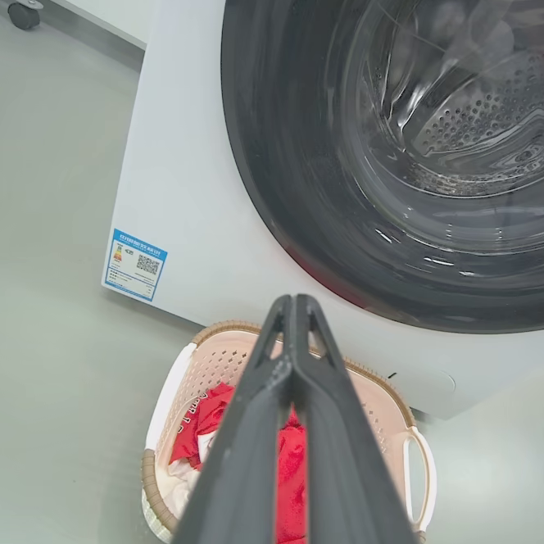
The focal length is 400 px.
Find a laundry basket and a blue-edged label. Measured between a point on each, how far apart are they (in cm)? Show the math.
Laundry basket: pixel (210, 364), depth ≈ 48.5 cm
Blue-edged label: pixel (133, 263), depth ≈ 52.6 cm
Offset across the image ≈ 16.6 cm
Depth offset = 52.6 - 48.5 = 4.1 cm
Total distance = √(offset across the image² + depth offset²) = √(16.6² + 4.1²) = 17.1 cm
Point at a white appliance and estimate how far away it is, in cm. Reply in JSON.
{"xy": [199, 261], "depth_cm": 50.5}
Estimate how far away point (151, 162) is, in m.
0.417
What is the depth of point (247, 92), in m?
0.333
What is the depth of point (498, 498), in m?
0.722
